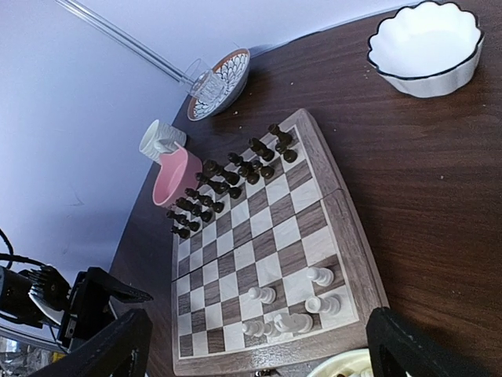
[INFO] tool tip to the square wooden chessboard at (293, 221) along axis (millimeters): 170
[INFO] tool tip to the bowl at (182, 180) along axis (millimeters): 373
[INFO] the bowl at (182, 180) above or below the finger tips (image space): above
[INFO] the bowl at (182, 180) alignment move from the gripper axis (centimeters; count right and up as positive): (-13, -9)
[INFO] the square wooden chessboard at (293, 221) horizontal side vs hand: right
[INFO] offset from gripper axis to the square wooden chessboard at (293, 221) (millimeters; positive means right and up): (38, -54)
